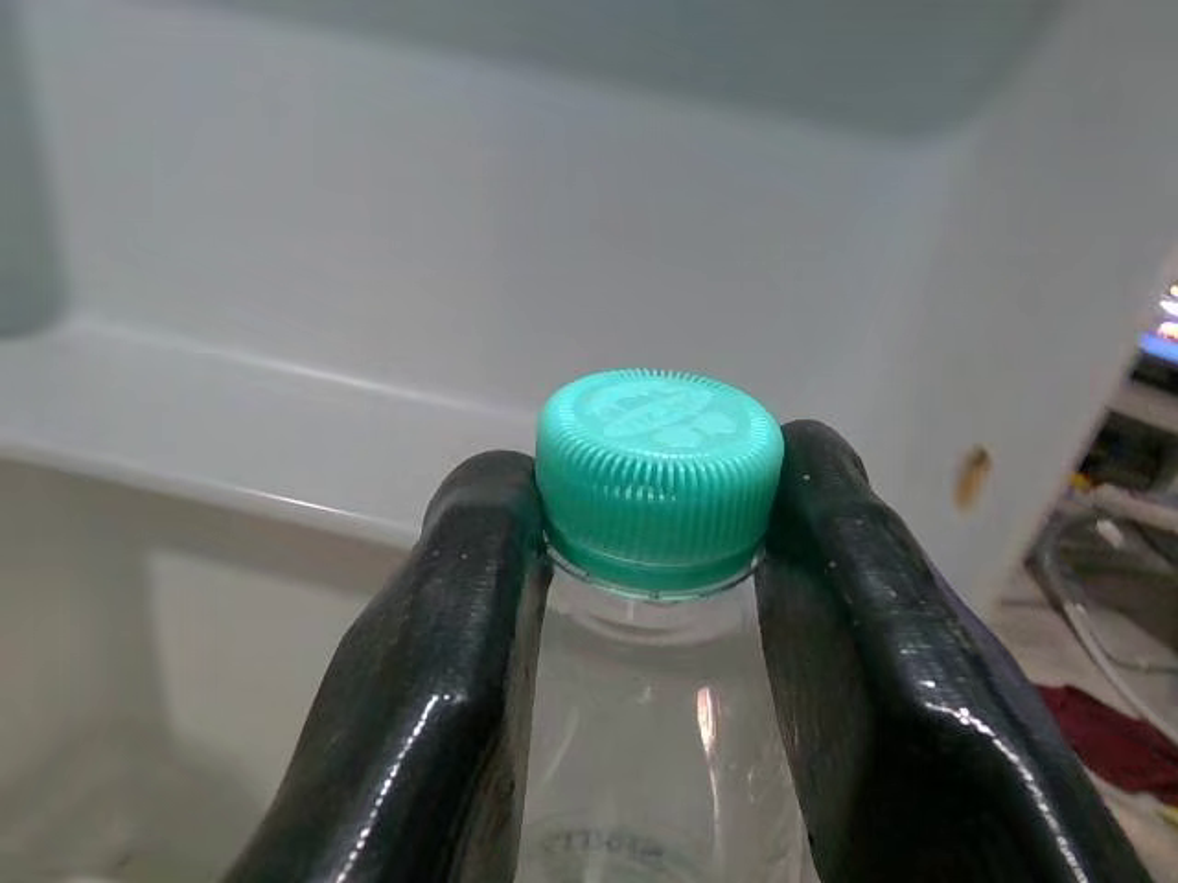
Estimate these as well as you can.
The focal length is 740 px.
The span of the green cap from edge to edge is 2.8 centimetres.
